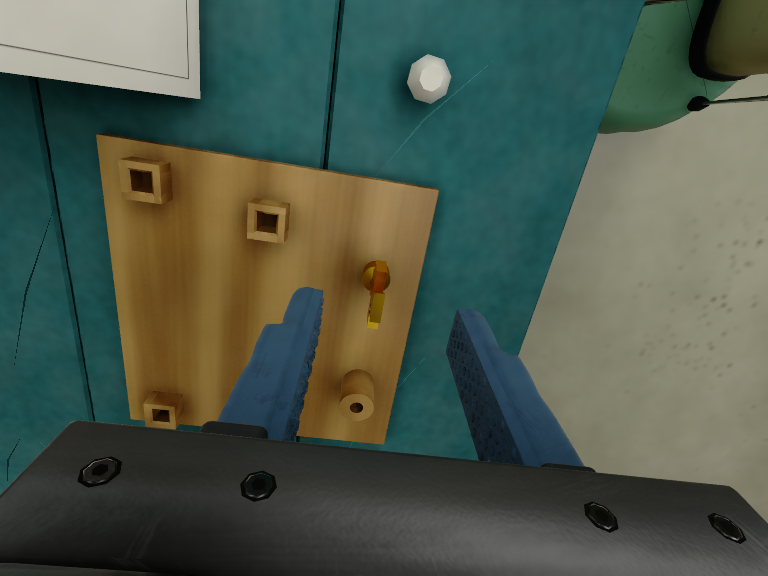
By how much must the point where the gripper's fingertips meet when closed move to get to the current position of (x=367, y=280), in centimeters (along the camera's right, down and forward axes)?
(-1.2, -1.8, 9.7)

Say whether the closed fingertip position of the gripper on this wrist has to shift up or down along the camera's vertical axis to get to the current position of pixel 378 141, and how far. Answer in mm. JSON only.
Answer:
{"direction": "up", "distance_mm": 101}

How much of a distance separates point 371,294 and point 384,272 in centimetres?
2.2

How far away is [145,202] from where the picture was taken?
0.785ft

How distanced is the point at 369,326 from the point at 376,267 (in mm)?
36

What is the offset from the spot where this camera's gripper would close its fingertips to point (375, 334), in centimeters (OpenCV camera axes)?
(-0.7, 2.0, 13.0)

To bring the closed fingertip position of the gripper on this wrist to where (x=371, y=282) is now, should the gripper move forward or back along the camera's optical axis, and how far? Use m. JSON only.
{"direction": "forward", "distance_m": 0.096}

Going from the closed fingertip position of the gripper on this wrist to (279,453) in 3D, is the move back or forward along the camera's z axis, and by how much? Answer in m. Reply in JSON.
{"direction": "back", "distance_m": 0.092}

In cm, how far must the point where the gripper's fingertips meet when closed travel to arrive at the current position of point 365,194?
11.4

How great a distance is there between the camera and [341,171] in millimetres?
243

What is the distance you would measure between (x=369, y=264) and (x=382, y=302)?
1.88 inches

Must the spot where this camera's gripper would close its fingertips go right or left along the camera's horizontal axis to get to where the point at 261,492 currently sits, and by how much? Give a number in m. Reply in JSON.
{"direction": "left", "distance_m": 0.018}

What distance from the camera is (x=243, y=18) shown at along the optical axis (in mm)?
209

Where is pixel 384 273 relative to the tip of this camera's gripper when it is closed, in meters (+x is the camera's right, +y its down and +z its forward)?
(-0.001, -0.021, 0.066)

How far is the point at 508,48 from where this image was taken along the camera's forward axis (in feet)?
0.718

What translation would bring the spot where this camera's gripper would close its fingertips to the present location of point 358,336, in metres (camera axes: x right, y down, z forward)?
(-0.019, 0.022, 0.130)

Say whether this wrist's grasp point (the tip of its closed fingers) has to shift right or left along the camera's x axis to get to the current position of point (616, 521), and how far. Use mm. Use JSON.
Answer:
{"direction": "right", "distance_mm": 33}

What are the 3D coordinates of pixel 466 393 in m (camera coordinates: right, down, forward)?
(0.026, 0.034, 0.125)

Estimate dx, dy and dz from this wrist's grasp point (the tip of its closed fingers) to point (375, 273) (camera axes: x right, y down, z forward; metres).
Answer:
(-0.006, -0.021, 0.071)

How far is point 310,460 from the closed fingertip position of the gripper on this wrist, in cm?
9.4
